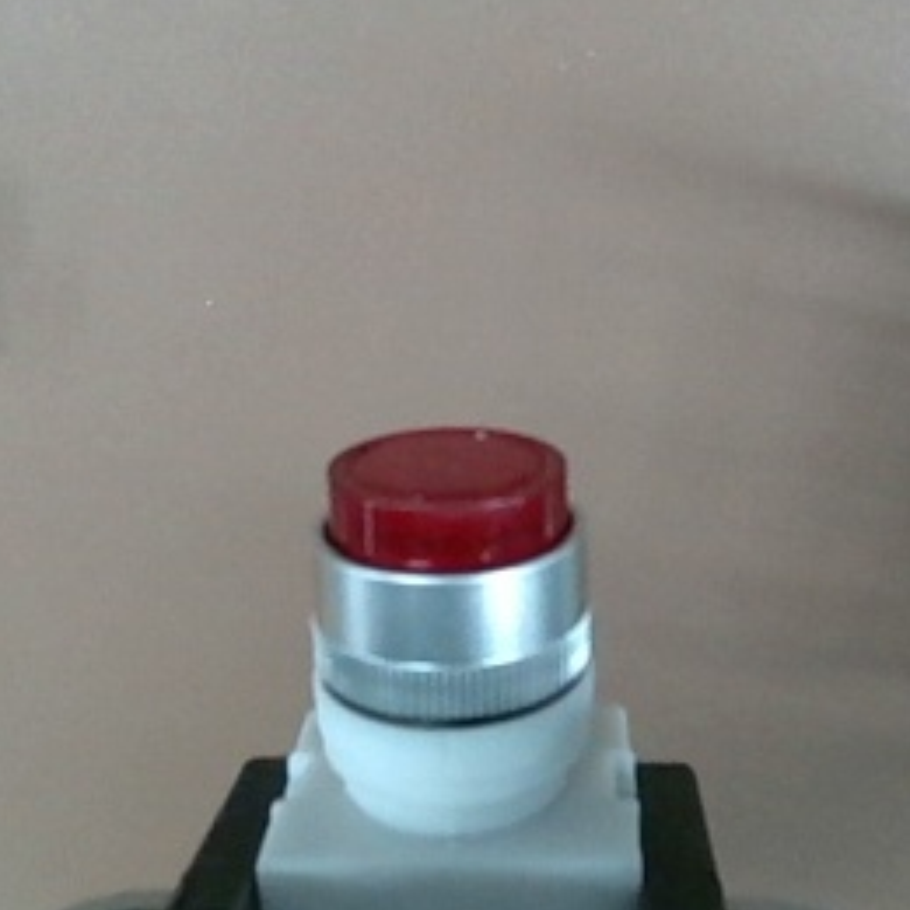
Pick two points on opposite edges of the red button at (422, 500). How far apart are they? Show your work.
Real size ≈ 2.2 cm
Opposite edges: (330, 500), (565, 500)
Apparent size = 565 − 330 = 235 px
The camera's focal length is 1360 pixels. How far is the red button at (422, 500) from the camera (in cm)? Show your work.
Distance from the camera = focal length × real size / apparent size = 1360 × 2.2 / 235 = 12.7 cm
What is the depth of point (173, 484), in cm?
46.4
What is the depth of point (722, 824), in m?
0.520
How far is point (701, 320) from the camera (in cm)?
46.1
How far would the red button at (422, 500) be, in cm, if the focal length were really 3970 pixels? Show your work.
Distance from the camera = focal length × real size / apparent size = 3970 × 2.2 / 235 = 37.2 cm
